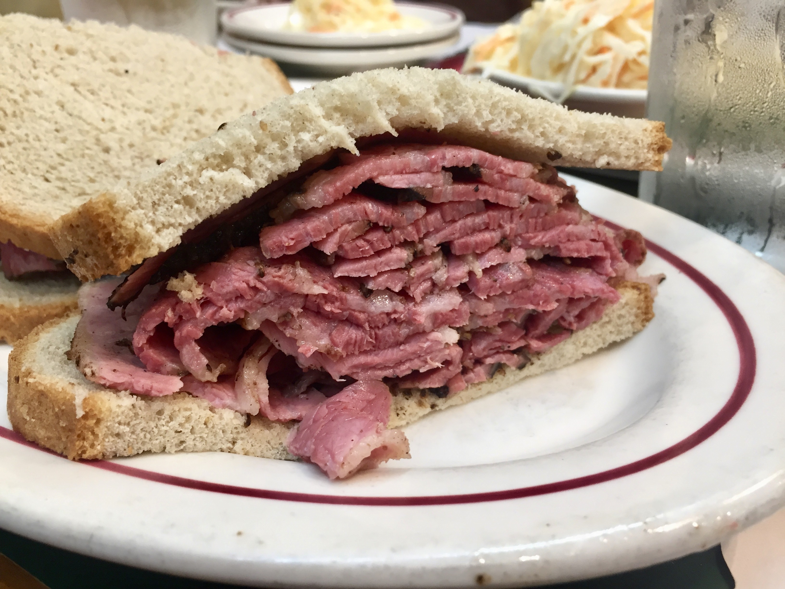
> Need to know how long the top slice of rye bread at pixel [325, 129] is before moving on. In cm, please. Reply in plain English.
Measured end to end, the top slice of rye bread at pixel [325, 129] is approximately 12.1 centimeters.
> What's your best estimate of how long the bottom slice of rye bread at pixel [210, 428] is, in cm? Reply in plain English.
At full length, the bottom slice of rye bread at pixel [210, 428] measures close to 13.2 centimeters.
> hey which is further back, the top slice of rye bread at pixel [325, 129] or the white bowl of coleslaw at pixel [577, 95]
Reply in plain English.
When the top slice of rye bread at pixel [325, 129] and the white bowl of coleslaw at pixel [577, 95] are compared by camera distance, the farther is the white bowl of coleslaw.
